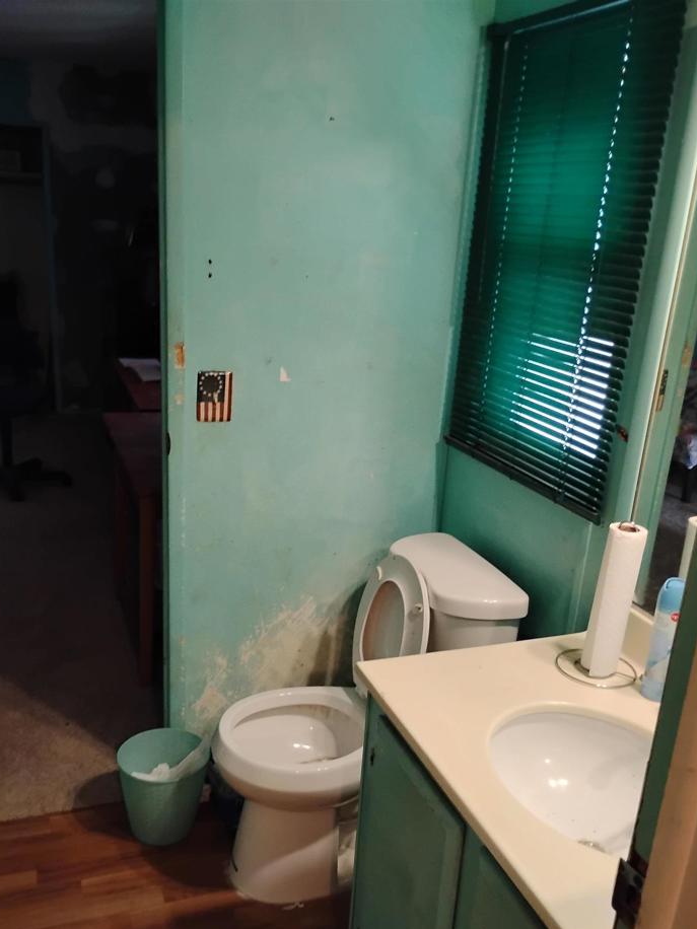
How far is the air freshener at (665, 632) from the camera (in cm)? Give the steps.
Opposite edges: (674, 577), (648, 699)
Real size ≈ 21.9 cm
Size in the image = √((674 − 648)² + (699 − 577)²) = 125 px
Focal length ≈ 840 px
Depth = focal length × real size ÷ size in the image = 840 × 21.9 ÷ 125 = 147.2 cm
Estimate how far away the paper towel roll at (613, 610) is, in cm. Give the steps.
Opposite edges: (630, 523), (595, 678)
Real size ≈ 28.9 cm
Size in the image = √((630 − 595)² + (678 − 523)²) = 159 px
Depth = focal length × real size ÷ size in the image = 840 × 28.9 ÷ 159 = 152.7 cm
